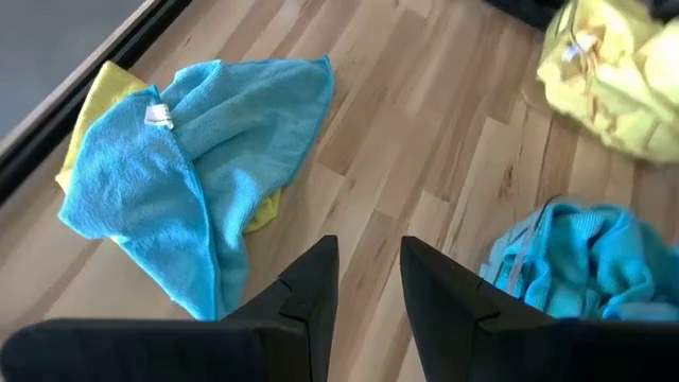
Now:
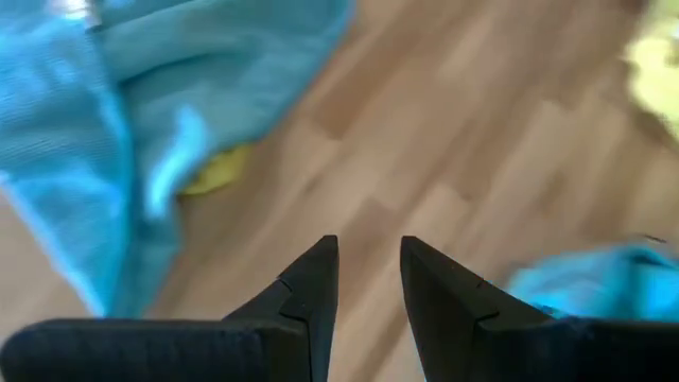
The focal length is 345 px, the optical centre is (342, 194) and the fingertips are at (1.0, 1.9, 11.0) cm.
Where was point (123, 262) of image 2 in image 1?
[214, 285]
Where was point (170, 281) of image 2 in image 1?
[244, 297]
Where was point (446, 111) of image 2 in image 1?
[416, 139]
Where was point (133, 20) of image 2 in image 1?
[195, 118]
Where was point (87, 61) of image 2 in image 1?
[171, 151]
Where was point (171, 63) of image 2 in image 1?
[223, 142]
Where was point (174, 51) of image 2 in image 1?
[224, 133]
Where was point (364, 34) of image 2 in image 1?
[346, 96]
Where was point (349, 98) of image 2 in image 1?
[345, 143]
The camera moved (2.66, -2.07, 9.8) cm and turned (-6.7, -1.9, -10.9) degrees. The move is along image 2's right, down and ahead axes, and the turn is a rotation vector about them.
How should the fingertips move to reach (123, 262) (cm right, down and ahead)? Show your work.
In image 1: (214, 285)
Lens distortion: small
Without the rotation = (214, 285) rotated by (6.7, 1.9, 10.9) degrees = (219, 219)
Shift in x = 219 - 123 = 96 px
Pixels from centre = 219 - 342 = -123 px
Depth = (focal length · move right - pixels from centre · move ahead) / shift = (345 · 2.66 - (-123) · 9.8) / 96 = (917.7 - (-1205.4)) / 96 = 2123.1 / 96 = 22.1 cm
Right of the camera ≈ -14.2 cm
Down from the camera ≈ 4.5 cm
From the fingertips = (right, down, depth) - fingertips = (-14.2, 4.5, 22.1) - (1.0, 1.9, 11.0) = (-15.2, 2.6, 11.1) cm
Between the fingers? no
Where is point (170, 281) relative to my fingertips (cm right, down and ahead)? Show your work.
In image 1: (244, 297)
Lens distortion: small
Without the rotation = (244, 297) rotated by (6.7, 1.9, 10.9) degrees = (245, 235)
Shift in x = 245 - 170 = 75 px
Pixels from centre = 245 - 342 = -97 px
Depth = (focal length · move right - pixels from centre · move ahead) / shift = (345 · 2.66 - (-97) · 9.8) / 75 = (917.7 - (-950.6)) / 75 = 1868.3 / 75 = 24.9 cm
Right of the camera = (x - centre x) · depth / focal length = (170 - 342) · 24.9 / 345 = -12.4 cm
Down from the camera = (y - centre y) · depth / focal length = (281 - 194) · 24.9 / 345 = 6.3 cm
From the fingertips = (right, down, depth) - fingertips = (-12.4, 6.3, 24.9) - (1.0, 1.9, 11.0) = (-13.4, 4.4, 13.9) cm
Between the fingers? no
